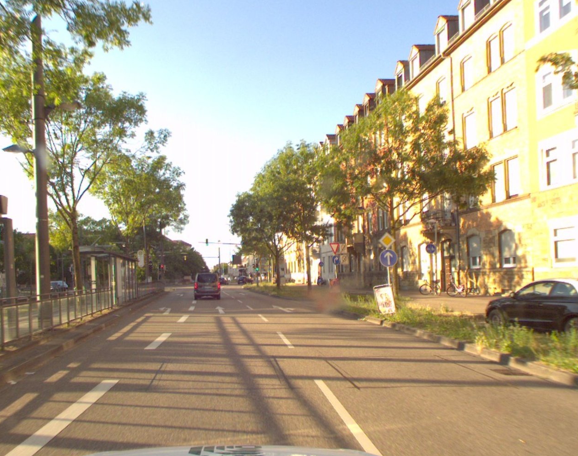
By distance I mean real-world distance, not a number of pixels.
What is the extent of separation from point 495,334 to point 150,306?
18927 millimetres

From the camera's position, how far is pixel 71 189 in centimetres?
1583

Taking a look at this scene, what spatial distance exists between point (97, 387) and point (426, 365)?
5513mm

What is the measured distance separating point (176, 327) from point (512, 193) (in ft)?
64.7

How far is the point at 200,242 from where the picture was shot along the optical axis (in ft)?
172

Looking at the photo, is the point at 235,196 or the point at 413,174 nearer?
the point at 413,174

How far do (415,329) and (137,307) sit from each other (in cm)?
1381

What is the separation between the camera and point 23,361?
22.7 feet

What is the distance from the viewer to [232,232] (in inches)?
1585

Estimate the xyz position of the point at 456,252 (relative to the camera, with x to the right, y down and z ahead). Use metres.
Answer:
(10.13, 1.67, 29.87)

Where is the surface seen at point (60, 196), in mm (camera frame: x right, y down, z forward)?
(-8618, -1190, 15823)

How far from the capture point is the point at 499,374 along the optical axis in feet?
24.0

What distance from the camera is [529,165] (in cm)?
2420

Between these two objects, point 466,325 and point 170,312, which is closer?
point 466,325

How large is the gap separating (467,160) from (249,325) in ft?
29.1

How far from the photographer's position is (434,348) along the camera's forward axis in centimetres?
988

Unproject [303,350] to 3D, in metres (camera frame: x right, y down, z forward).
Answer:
(0.25, 2.58, 9.40)

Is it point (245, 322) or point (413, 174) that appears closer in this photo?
point (245, 322)

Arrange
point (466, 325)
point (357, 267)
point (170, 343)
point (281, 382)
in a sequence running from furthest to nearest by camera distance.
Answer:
point (357, 267) → point (466, 325) → point (170, 343) → point (281, 382)

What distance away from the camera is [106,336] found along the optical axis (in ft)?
36.9

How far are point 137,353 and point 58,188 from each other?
10.1 metres

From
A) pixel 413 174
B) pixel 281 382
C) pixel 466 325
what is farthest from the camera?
pixel 413 174

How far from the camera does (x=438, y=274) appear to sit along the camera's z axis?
31749 mm
